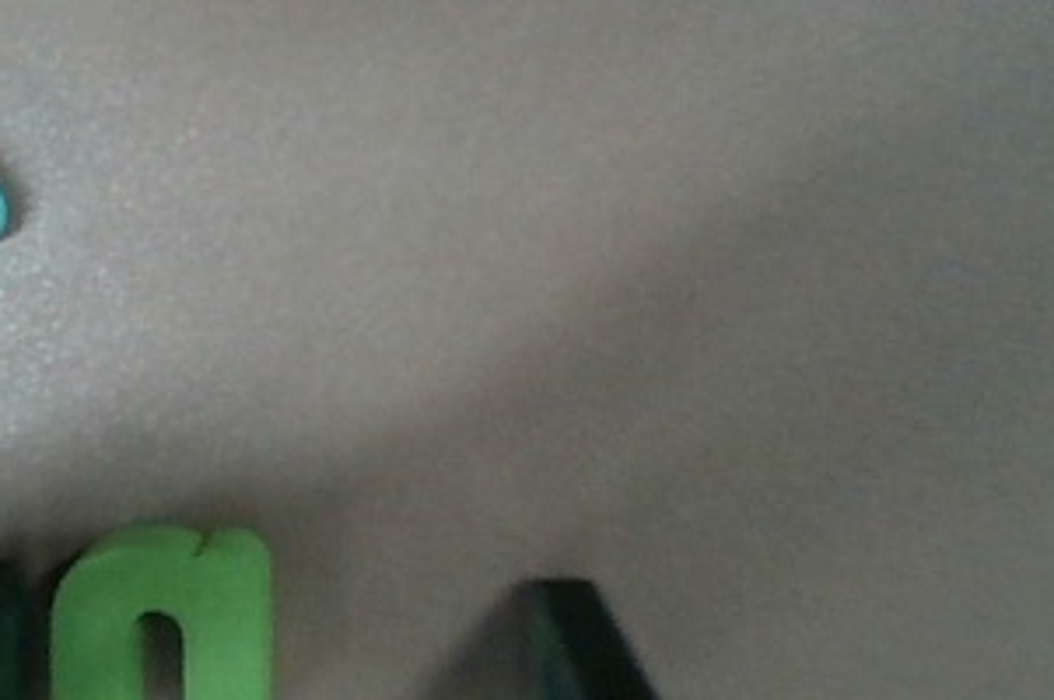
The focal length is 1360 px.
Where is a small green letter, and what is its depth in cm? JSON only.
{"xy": [201, 579], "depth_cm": 14.3}
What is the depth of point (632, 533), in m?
0.15
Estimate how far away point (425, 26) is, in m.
0.15
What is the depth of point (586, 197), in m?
0.15
